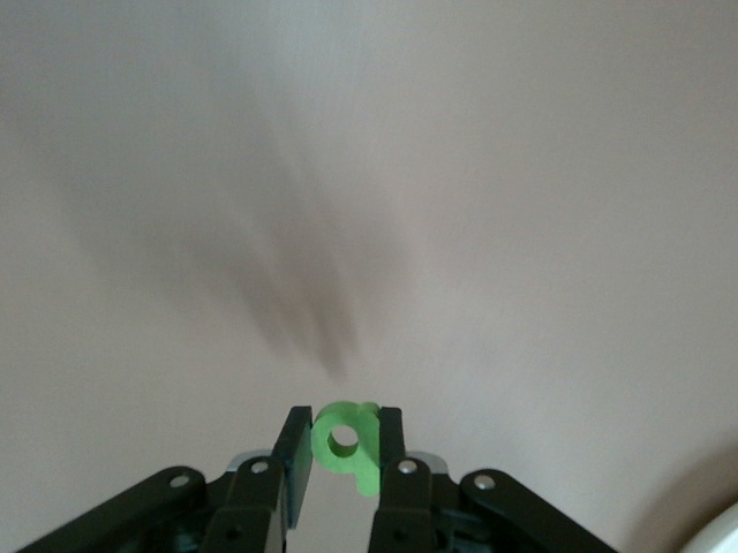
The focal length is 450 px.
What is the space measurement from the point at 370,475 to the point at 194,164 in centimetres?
14.9

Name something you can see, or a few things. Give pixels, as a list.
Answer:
- green letter (344, 442)

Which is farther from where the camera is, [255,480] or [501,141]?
[501,141]

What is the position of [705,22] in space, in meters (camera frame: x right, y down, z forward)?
(0.147, -0.115, 0.197)

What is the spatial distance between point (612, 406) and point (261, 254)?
189 millimetres

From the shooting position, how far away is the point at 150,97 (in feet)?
0.632

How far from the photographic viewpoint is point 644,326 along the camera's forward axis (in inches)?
8.58

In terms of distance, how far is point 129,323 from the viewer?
0.682 ft

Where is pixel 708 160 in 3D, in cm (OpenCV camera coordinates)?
(15.6, -5.6, 20.6)

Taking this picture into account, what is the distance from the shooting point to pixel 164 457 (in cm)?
21.9

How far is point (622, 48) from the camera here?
197 mm

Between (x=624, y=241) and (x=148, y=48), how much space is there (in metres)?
0.231

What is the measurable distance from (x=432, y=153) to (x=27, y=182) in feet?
0.594

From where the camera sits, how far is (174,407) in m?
0.215

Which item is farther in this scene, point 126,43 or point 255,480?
point 126,43

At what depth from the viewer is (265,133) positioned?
197 millimetres

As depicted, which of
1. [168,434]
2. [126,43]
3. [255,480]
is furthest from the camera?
[168,434]

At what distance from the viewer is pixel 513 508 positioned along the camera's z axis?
0.328 feet
